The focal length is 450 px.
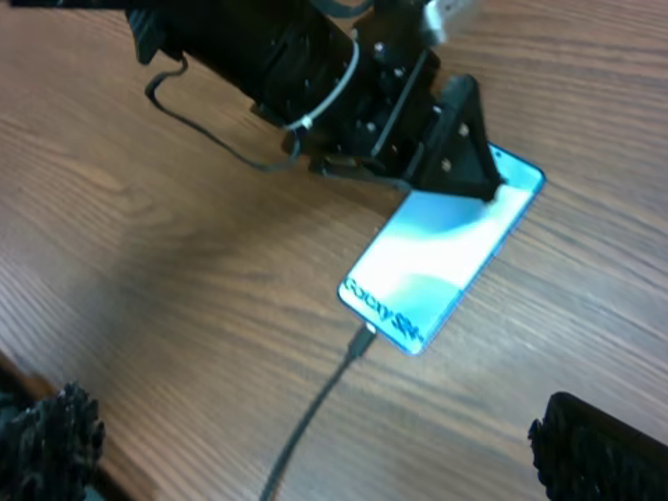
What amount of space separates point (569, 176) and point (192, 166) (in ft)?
1.013

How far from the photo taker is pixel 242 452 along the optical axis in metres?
0.328

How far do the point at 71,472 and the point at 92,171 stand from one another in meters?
0.424

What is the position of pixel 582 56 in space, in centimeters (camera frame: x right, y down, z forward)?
(18.4, -14.4, 33.4)

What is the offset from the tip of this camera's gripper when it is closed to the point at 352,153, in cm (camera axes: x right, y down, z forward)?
(1.1, -8.3, 13.0)

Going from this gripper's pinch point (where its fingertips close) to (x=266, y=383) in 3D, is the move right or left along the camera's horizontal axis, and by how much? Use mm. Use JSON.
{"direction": "left", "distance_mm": 49}

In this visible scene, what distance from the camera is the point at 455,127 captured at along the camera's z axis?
0.228 meters

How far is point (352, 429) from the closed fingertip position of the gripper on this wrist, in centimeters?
23.4

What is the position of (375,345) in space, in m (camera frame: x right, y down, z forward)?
(0.029, 0.068, 0.322)

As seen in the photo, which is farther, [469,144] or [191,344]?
[191,344]

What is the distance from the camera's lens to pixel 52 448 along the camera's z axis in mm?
77

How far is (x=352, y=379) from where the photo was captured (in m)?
0.320

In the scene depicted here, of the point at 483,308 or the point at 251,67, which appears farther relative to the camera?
the point at 483,308

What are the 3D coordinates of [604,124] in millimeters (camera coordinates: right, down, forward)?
(190, -89, 317)

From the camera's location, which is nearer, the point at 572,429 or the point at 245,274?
the point at 572,429

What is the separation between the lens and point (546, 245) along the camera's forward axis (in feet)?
1.009

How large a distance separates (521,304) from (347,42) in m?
0.201

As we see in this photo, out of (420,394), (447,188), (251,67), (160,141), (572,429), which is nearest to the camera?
(572,429)

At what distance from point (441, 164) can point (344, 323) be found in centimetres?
14.6

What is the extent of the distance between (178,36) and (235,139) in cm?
21.6

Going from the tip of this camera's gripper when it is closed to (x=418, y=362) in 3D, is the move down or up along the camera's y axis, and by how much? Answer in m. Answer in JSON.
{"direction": "down", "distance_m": 0.042}

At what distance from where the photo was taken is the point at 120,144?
17.40 inches

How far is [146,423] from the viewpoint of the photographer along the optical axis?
1.166 feet

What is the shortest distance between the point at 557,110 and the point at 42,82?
530 mm

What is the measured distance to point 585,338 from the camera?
0.287 m

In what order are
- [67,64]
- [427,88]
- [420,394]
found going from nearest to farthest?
[427,88]
[420,394]
[67,64]

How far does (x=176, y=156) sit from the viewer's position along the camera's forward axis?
418 mm
